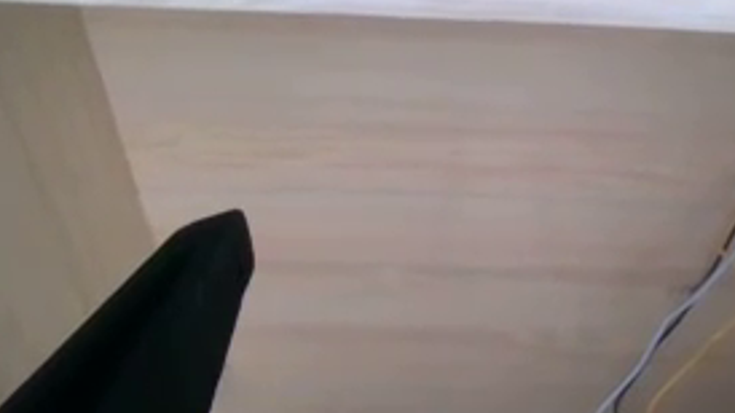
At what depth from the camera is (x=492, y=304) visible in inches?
43.04

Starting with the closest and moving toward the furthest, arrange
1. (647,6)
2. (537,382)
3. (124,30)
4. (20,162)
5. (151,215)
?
(647,6) < (20,162) < (124,30) < (151,215) < (537,382)

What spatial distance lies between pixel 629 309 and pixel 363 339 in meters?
0.341

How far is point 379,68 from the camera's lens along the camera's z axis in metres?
0.893

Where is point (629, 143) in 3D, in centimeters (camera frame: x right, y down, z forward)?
(27.3, -6.7, 91.3)

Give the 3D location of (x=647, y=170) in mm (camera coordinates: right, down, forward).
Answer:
(301, -40, 934)

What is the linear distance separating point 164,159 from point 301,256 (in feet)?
0.614

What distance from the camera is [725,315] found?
104.1cm

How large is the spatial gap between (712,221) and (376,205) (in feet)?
1.244

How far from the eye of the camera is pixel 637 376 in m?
1.142

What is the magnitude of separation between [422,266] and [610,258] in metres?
0.222

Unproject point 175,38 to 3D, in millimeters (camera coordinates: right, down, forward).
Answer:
(-174, -155, 899)

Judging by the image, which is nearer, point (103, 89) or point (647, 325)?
point (103, 89)

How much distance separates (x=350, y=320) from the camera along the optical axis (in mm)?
1138

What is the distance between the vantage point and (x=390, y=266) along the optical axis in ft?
3.506

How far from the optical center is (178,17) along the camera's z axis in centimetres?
88.3

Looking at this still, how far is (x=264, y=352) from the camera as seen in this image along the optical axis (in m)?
1.193

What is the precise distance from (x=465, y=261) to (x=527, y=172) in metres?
0.150

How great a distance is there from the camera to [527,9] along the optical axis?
0.745ft

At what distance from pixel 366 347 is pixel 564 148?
1.318 feet

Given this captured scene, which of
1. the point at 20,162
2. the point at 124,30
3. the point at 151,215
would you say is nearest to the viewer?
the point at 20,162

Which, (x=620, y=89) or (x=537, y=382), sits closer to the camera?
(x=620, y=89)

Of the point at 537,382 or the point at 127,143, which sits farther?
the point at 537,382
